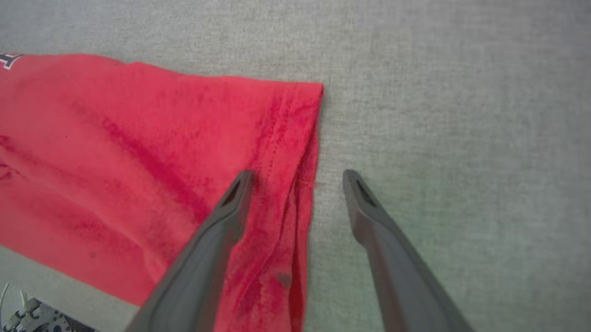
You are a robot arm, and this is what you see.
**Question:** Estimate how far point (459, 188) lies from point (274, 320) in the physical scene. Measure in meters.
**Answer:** 0.104

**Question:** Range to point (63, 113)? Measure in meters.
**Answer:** 0.141

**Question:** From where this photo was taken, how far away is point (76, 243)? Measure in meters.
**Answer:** 0.137

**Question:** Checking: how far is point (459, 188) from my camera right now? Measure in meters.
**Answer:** 0.097

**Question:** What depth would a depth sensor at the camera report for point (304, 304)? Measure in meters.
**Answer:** 0.108

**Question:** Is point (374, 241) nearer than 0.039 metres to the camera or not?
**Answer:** no

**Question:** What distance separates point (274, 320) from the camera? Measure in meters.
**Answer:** 0.107

